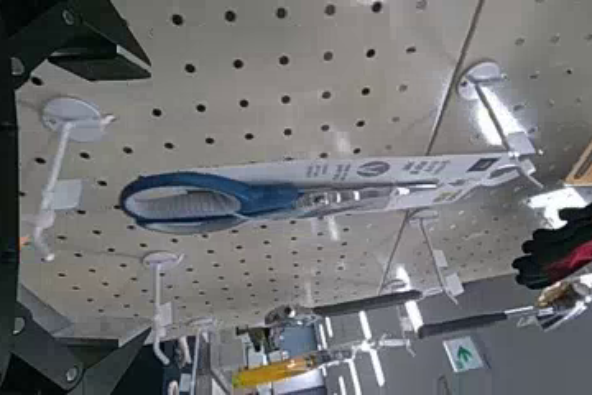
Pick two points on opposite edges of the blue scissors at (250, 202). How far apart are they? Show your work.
True size ≈ 15.0 cm
Endpoints: (120, 202), (388, 202)
Size in pixels = 388 − 120 = 268 px
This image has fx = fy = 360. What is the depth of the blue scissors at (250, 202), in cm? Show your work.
Distance from the camera = focal length × true size ÷ size in pixels = 360 × 15.0 ÷ 268 = 20.1 cm
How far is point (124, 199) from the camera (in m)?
0.165
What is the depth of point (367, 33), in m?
0.224
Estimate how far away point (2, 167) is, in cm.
6.9
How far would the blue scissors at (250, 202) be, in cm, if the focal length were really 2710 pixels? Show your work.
Distance from the camera = focal length × true size ÷ size in pixels = 2710 × 15.0 ÷ 268 = 151.7 cm
